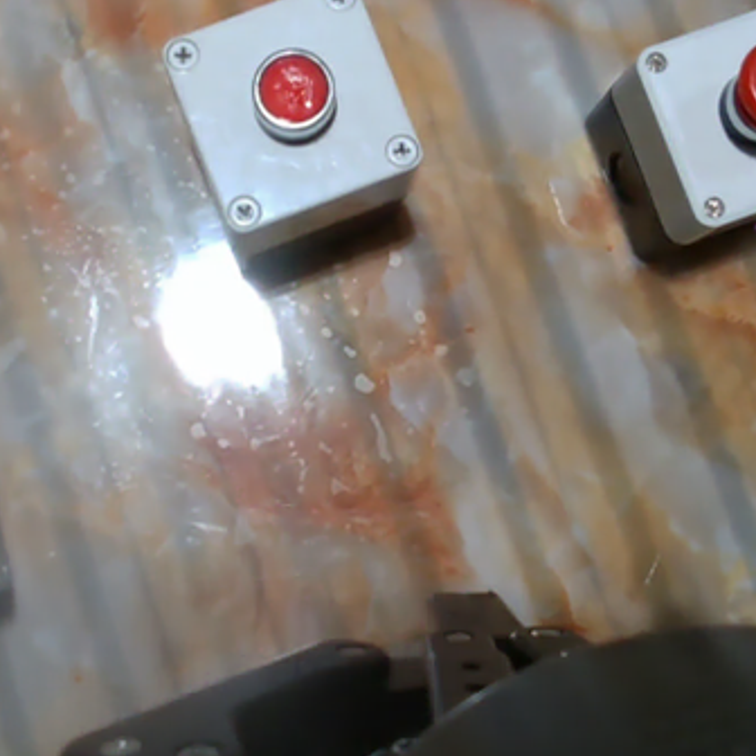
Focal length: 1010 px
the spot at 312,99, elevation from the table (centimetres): 9.7
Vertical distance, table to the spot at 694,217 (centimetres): 6.7
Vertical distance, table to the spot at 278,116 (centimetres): 9.6
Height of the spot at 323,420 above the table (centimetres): 0.0
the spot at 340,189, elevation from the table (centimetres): 8.4
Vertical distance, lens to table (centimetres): 43.6
